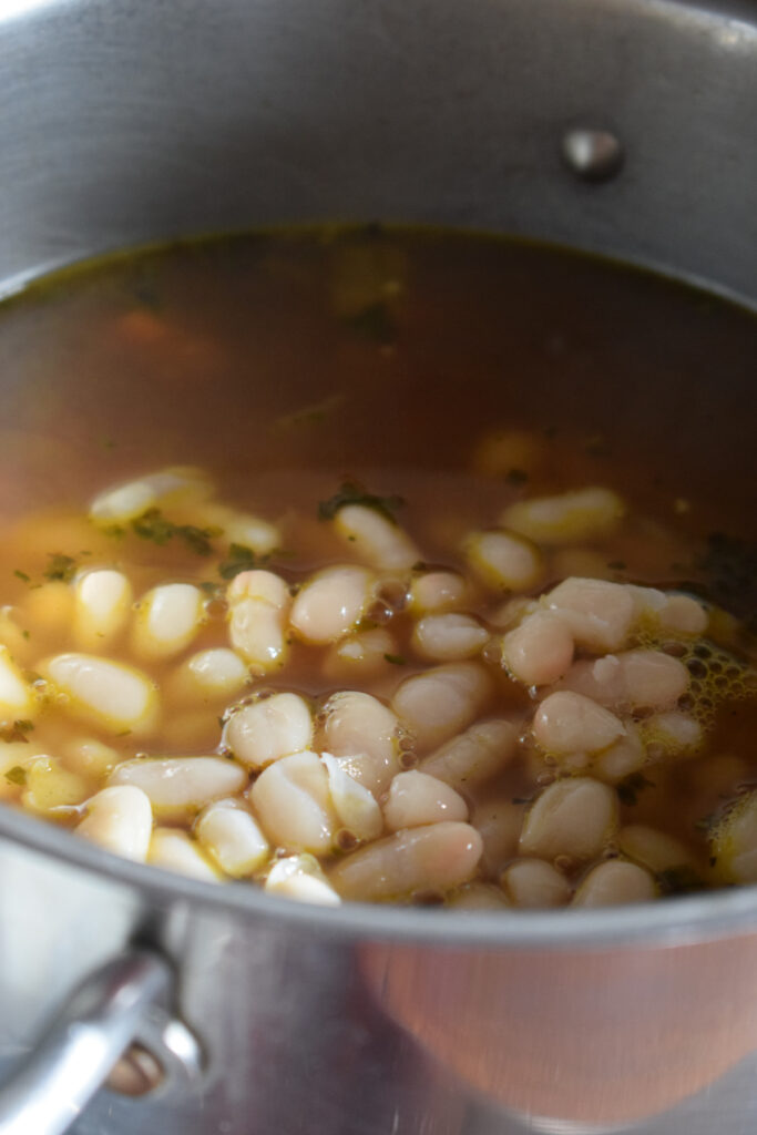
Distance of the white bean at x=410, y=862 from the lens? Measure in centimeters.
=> 25.3 cm
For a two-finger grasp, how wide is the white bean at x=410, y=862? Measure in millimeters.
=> 7 mm
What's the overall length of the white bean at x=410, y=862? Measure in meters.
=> 0.018 m
